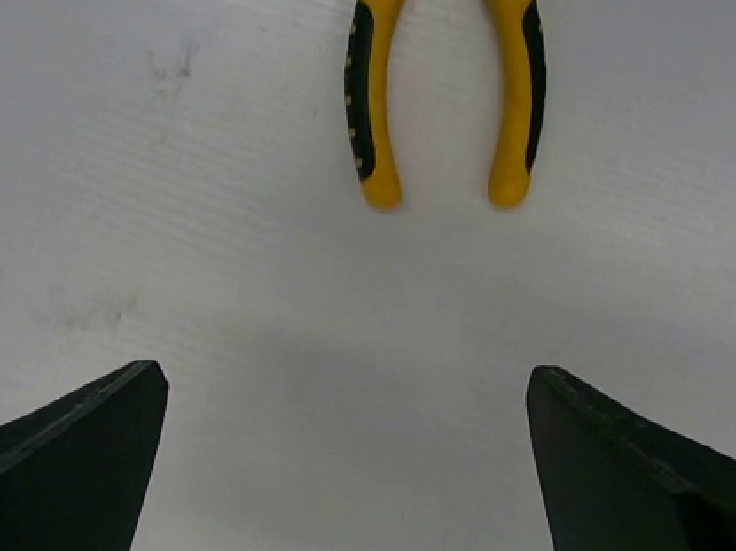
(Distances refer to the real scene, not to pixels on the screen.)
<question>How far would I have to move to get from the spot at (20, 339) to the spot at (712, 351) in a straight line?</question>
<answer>23.3 cm.</answer>
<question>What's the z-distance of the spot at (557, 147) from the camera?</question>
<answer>21.6 cm.</answer>
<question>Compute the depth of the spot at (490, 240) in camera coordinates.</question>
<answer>22.3 cm.</answer>
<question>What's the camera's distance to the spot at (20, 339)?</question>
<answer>23.0 cm.</answer>
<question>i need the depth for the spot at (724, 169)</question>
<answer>21.8 cm.</answer>
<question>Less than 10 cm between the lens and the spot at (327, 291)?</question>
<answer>Nope.</answer>
